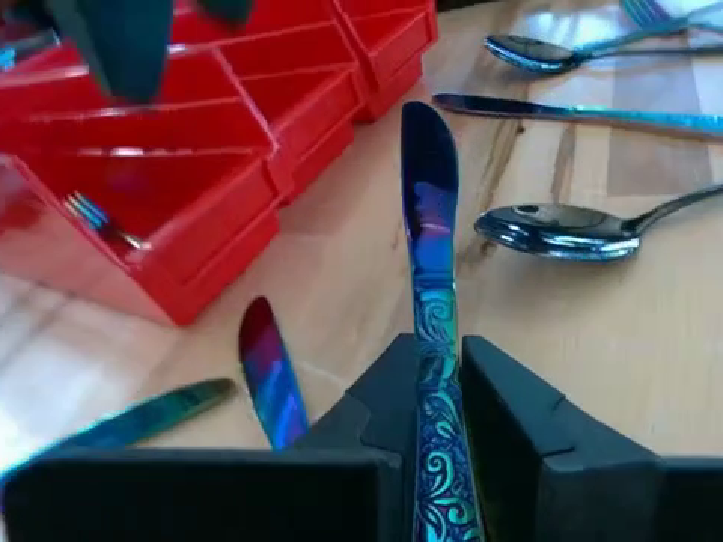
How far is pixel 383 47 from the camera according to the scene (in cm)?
33.1

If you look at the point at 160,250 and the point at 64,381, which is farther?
the point at 64,381

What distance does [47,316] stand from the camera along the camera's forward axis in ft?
1.00

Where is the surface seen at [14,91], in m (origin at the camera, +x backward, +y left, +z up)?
(-0.367, 0.249, 0.130)

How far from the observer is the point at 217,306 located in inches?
9.99

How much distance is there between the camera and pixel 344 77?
312 millimetres

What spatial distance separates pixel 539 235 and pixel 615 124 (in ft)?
0.42

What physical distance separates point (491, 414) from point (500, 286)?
12.8cm

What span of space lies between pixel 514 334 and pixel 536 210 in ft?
0.18

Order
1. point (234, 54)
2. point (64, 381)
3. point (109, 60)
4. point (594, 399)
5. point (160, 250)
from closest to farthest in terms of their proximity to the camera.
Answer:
1. point (109, 60)
2. point (594, 399)
3. point (160, 250)
4. point (64, 381)
5. point (234, 54)

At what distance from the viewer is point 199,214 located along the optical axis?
0.23m

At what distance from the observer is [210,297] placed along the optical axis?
25.4 centimetres

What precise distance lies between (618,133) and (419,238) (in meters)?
0.18

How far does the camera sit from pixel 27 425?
23.2 cm

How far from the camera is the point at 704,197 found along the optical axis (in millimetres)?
194

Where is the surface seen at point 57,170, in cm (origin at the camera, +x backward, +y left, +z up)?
(-39.3, 23.4, 7.8)

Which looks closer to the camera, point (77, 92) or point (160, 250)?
point (160, 250)

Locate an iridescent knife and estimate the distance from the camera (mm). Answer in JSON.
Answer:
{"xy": [427, 301], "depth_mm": 121}
